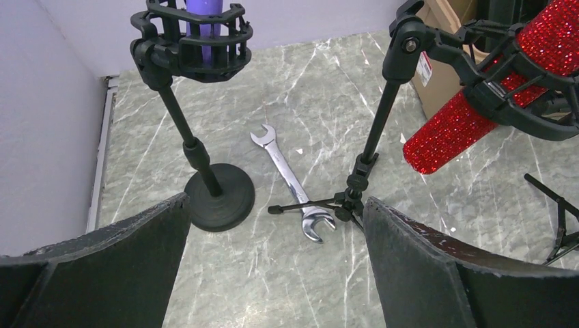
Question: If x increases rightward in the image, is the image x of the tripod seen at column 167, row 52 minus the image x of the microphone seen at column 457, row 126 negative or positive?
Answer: Negative.

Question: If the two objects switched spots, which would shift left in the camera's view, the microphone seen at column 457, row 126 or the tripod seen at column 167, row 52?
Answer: The microphone.

